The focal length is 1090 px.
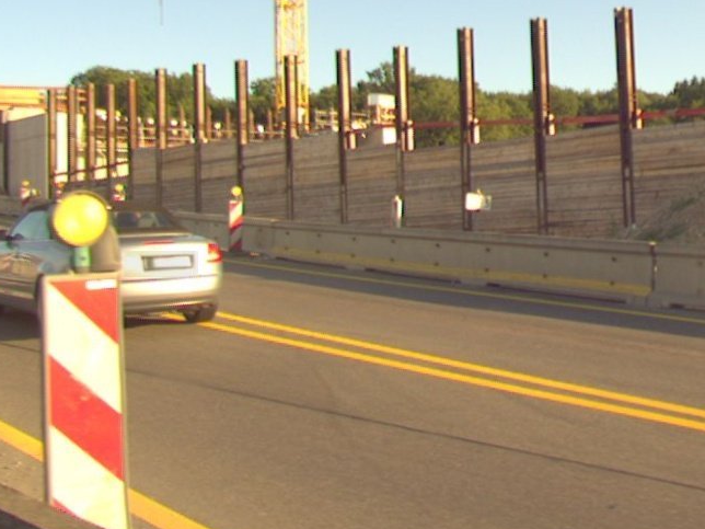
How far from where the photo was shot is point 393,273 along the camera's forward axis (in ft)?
62.9

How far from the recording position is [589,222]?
93.7ft

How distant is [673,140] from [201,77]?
77.6 feet

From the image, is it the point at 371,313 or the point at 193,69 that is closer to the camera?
the point at 371,313

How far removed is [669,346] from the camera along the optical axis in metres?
10.1

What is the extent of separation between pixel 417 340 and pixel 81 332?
313 cm

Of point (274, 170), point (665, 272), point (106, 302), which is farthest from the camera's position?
point (274, 170)

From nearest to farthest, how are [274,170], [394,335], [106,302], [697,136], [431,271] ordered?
1. [106,302]
2. [394,335]
3. [431,271]
4. [697,136]
5. [274,170]

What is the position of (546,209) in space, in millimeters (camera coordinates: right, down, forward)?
(5327, -1421, 29826)

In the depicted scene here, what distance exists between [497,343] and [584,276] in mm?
4168

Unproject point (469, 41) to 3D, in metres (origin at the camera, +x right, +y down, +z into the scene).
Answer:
(3.45, -6.48, 32.52)

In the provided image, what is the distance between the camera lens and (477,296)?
16.0 meters

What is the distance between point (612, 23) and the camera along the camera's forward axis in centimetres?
2749

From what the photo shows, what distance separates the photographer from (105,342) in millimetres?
11089

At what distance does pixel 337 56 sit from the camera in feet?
123

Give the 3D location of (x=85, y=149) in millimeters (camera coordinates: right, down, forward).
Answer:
(-11530, -5089, 52565)

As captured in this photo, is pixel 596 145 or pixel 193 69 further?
pixel 193 69

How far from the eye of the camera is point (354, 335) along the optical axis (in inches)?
464

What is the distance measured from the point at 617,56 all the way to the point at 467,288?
13.0m

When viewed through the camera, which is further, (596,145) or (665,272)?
(596,145)

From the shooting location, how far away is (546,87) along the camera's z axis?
98.0 ft

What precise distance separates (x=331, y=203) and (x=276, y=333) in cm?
2567

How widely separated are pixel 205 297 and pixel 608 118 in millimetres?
19632
